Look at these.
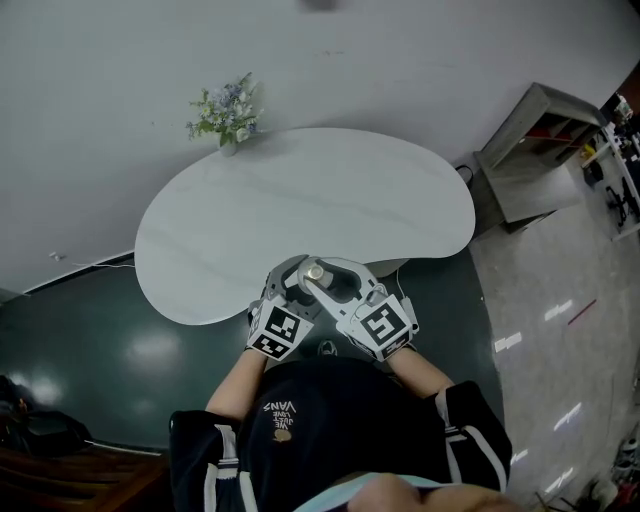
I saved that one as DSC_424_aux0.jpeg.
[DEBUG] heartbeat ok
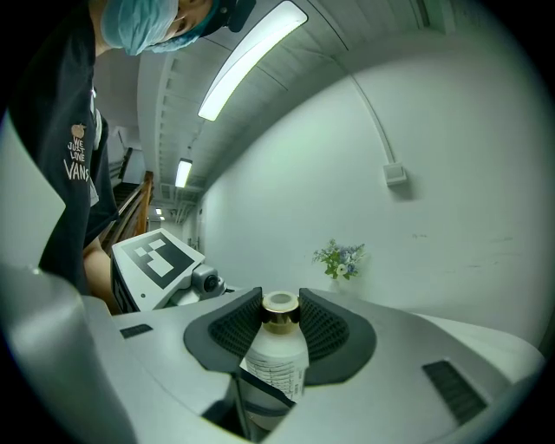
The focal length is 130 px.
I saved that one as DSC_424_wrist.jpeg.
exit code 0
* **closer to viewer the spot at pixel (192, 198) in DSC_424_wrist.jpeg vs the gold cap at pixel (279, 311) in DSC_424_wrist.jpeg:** the gold cap at pixel (279, 311) in DSC_424_wrist.jpeg
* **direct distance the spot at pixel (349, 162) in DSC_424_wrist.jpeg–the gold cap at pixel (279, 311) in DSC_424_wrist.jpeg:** 0.79m
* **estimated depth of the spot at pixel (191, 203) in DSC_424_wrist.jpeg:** 3.82m
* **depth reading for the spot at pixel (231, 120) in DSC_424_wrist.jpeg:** 1.52m
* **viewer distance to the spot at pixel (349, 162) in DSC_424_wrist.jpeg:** 0.64m
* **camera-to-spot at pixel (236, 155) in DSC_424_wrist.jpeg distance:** 1.77m
